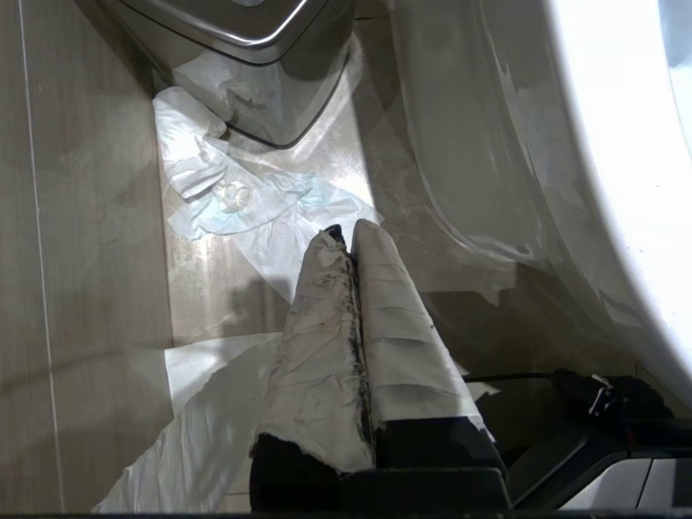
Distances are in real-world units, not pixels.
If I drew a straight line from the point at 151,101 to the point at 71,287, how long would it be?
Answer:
0.308m
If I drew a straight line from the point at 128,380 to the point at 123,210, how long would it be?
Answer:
0.176m
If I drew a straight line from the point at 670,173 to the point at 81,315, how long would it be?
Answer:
0.400m
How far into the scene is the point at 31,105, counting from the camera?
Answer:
0.324m
